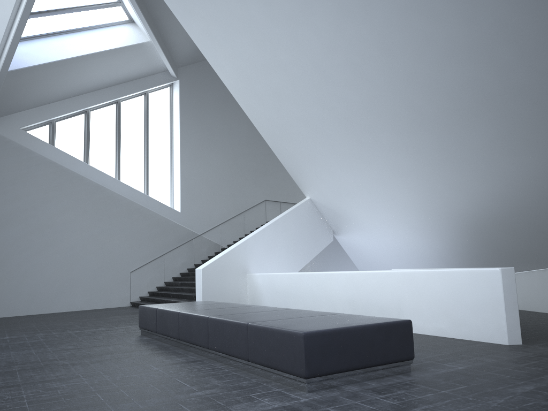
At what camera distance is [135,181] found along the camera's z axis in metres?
19.3

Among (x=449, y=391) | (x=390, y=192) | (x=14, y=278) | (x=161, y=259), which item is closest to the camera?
(x=449, y=391)

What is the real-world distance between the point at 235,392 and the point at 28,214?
529 inches

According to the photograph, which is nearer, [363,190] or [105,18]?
[363,190]

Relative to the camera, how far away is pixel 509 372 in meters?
5.07

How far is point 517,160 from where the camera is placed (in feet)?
28.0

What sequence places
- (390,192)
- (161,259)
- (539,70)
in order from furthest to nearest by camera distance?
(161,259), (390,192), (539,70)

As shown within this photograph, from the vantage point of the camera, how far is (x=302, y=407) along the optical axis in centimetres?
406

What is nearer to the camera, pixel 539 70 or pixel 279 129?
pixel 539 70

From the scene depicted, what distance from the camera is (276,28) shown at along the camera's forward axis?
1011cm

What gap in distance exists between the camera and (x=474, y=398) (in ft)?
13.6

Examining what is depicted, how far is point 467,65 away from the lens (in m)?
7.53

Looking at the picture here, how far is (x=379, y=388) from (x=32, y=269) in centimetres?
1405

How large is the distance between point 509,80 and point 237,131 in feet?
55.0

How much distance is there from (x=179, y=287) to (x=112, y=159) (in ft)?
19.6

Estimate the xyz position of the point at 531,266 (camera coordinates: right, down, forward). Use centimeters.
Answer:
(602, 143, 1108)

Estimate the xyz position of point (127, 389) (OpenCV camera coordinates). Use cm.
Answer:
(-152, 191, 493)

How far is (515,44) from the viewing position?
667cm

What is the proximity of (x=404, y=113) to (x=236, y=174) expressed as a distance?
1383cm

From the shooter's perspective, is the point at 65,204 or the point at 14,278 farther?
the point at 65,204

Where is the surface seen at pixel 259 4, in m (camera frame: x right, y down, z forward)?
(-0.29, -4.17, 9.81)

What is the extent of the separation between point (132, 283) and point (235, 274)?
21.3ft

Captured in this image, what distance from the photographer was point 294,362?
4.68 meters
